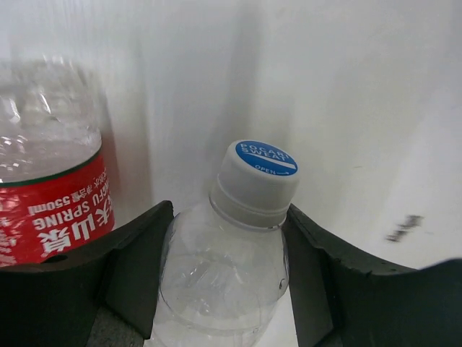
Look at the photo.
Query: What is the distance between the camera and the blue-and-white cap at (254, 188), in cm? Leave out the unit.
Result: 10.1
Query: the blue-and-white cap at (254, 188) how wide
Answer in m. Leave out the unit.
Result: 0.029
